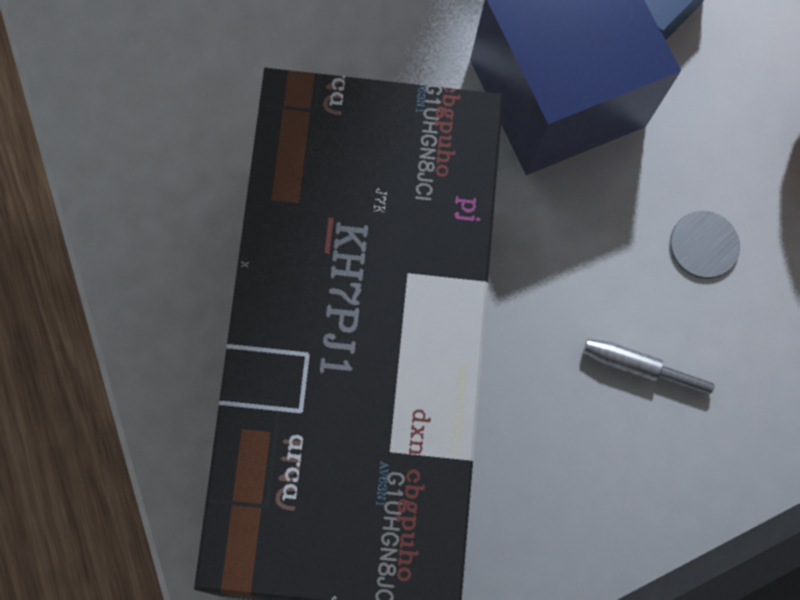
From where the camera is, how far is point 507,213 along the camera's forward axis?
0.414m

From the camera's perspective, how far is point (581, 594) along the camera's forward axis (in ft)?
1.265

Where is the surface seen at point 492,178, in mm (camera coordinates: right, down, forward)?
(24, -32, 335)

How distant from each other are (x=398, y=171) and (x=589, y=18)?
92 millimetres

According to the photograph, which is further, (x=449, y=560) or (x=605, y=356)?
(x=605, y=356)

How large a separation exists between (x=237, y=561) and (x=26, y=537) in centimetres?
104.2

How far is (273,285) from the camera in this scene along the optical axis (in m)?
0.324

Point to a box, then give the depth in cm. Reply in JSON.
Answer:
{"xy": [354, 344], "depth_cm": 32.2}

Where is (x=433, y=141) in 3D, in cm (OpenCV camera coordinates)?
(0.9, -4.2, 33.6)

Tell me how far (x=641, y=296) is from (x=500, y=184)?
0.058 metres

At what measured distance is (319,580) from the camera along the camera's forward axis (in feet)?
1.007

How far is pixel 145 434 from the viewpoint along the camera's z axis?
1.282 feet

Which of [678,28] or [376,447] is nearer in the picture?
[376,447]

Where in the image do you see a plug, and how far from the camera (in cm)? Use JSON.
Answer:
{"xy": [642, 364], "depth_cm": 39.7}

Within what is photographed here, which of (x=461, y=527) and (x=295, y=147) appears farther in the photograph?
(x=295, y=147)

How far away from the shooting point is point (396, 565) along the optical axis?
0.309 metres

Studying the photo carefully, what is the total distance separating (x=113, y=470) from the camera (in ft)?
4.261

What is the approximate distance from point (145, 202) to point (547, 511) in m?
0.160

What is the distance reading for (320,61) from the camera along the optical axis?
1.392ft
